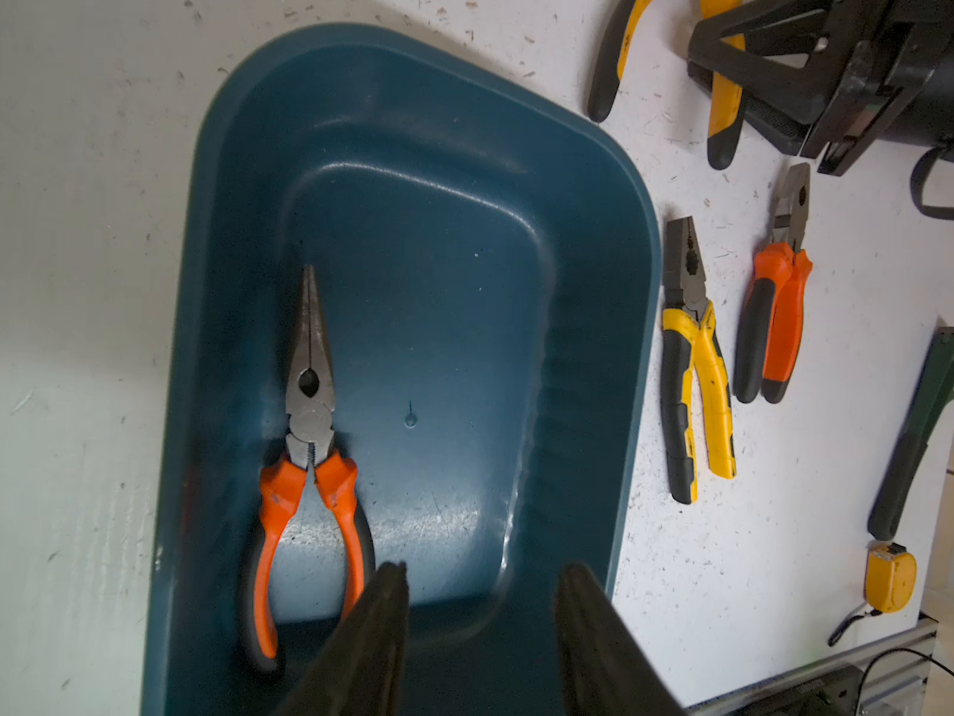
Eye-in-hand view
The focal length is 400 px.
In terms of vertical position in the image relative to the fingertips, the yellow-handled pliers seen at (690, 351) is further up.
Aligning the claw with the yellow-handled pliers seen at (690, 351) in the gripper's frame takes 13.1 centimetres to the right and 2.4 centimetres down.
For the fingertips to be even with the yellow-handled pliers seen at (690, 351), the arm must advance 16.4 centimetres.
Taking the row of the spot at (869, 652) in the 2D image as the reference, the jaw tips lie above it.
